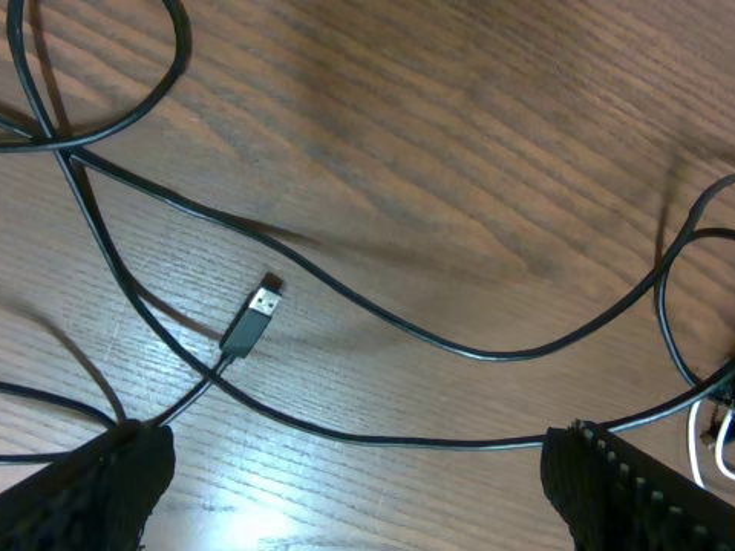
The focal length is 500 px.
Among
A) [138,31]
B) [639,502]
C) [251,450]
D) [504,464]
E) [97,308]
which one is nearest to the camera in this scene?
[639,502]

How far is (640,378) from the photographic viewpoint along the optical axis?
0.960ft

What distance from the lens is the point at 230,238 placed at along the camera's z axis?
0.242 meters

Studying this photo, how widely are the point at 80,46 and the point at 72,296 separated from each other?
0.114 m

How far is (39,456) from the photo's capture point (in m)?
0.253

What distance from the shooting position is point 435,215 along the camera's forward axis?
0.832 ft

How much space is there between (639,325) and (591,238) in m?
0.062

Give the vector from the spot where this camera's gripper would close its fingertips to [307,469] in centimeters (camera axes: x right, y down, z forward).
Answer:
(-3.1, 7.4, 18.1)

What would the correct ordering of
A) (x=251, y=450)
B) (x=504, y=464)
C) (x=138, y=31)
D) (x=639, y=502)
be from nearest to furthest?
1. (x=639, y=502)
2. (x=138, y=31)
3. (x=251, y=450)
4. (x=504, y=464)

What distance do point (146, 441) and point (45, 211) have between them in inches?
7.14

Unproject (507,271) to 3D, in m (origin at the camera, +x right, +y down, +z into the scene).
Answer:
(0.074, -0.002, 0.266)

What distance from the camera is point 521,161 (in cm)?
25.4

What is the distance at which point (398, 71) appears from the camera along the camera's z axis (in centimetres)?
23.6

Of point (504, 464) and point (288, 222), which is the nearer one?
point (288, 222)

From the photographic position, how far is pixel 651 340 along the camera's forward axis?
0.944ft

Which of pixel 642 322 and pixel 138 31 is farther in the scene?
pixel 642 322

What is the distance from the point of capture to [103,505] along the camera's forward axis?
80 mm

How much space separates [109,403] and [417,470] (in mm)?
171

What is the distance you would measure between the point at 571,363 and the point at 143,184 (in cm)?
24.6

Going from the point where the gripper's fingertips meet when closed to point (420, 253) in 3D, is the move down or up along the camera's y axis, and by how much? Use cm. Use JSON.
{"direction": "up", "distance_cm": 4.5}

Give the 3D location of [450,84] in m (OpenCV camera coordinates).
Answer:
(0.040, -0.092, 0.240)

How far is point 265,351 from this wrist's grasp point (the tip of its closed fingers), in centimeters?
17.0

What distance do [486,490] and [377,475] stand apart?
68 millimetres

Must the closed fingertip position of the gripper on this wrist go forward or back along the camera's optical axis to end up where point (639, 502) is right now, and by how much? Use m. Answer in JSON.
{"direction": "back", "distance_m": 0.021}

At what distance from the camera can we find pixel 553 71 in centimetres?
24.6

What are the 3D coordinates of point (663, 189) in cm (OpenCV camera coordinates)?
(15.9, -4.7, 26.8)

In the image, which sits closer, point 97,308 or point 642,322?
point 97,308
